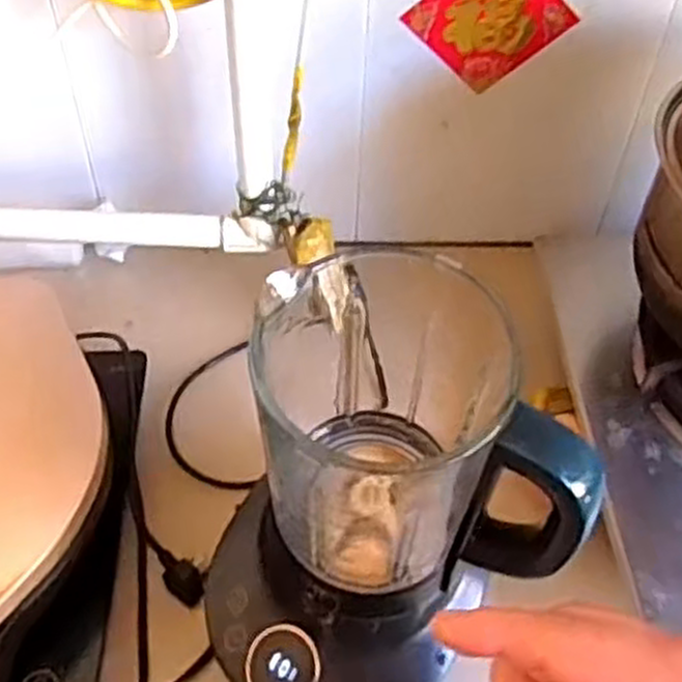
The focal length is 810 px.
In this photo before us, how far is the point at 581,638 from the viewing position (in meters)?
0.305

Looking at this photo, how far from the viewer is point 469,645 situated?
0.318 metres

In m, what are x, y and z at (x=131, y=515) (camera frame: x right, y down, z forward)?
(-0.177, 0.140, 0.730)

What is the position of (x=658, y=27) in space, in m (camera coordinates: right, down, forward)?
(0.310, -0.307, 0.738)

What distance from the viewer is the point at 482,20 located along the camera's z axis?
0.741 metres

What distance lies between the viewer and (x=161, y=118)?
0.827 meters

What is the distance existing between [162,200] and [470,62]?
0.383 meters

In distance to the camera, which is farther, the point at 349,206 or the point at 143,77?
the point at 349,206

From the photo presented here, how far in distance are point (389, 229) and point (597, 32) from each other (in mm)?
327

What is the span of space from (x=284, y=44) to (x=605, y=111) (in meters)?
0.373

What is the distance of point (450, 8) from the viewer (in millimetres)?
731

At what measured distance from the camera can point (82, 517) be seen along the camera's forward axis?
61.8 cm

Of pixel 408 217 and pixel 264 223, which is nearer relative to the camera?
pixel 264 223

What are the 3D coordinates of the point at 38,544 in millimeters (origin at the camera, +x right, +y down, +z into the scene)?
(-208, 133, 598)

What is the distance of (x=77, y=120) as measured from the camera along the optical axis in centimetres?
83.5

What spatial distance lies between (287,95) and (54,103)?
28.8 centimetres

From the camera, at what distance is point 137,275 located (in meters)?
0.942

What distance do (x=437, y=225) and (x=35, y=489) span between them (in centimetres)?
53.3

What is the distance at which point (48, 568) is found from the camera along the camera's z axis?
599 mm

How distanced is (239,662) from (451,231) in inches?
21.33
